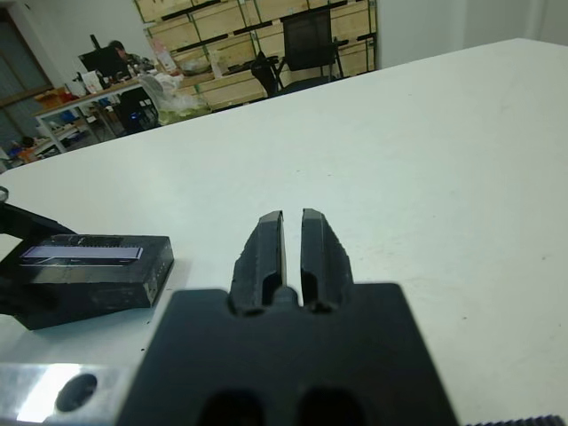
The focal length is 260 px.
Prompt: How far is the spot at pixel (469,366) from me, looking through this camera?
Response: 0.122 m

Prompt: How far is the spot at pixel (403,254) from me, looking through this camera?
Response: 0.182 m

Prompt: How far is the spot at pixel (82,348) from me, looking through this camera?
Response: 0.180 m

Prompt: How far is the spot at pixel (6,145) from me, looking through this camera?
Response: 3.623 m

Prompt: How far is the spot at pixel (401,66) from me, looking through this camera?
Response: 0.589 m

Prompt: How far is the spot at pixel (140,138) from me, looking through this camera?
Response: 0.613 m

